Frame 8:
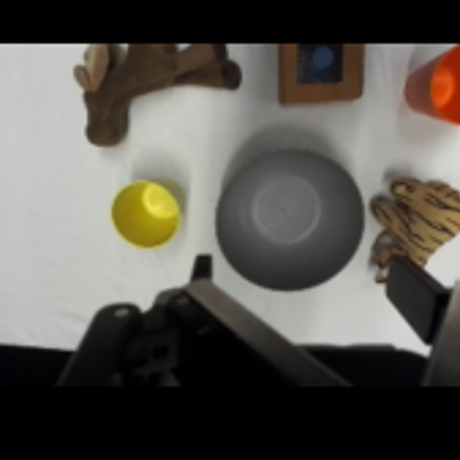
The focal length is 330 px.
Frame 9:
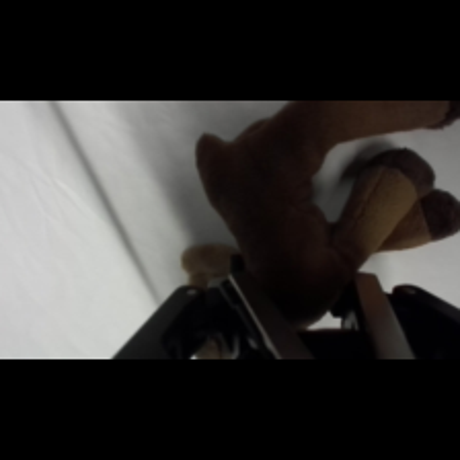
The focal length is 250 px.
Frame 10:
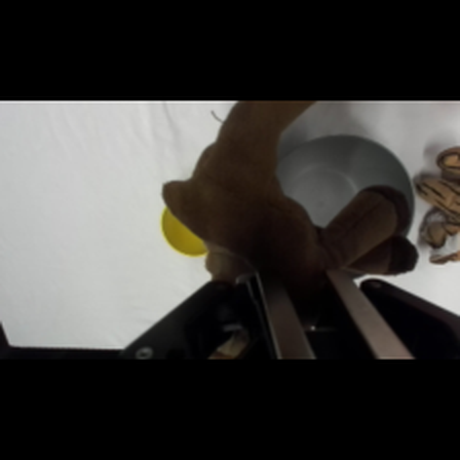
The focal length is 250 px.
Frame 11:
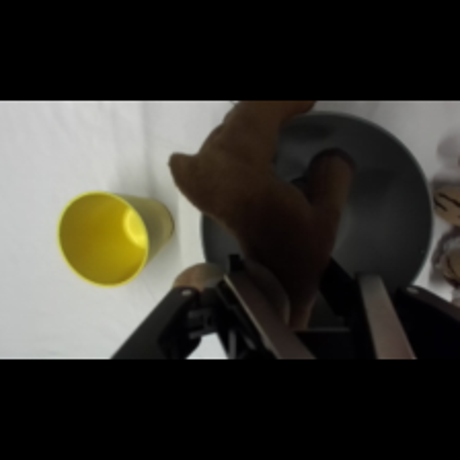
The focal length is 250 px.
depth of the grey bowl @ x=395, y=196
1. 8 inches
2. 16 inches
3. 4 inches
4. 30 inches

1. 8 inches

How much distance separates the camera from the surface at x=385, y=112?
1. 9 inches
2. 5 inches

1. 9 inches

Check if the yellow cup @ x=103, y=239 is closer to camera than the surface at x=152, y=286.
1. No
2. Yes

2. Yes

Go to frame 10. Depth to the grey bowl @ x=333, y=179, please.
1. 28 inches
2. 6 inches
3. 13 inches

3. 13 inches

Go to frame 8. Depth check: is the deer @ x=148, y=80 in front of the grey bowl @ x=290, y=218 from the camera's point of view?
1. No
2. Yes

2. Yes

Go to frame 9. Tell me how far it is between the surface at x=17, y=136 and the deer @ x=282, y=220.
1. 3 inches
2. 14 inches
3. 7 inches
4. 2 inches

3. 7 inches

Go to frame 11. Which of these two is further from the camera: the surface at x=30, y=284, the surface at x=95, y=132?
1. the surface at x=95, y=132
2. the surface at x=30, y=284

2. the surface at x=30, y=284

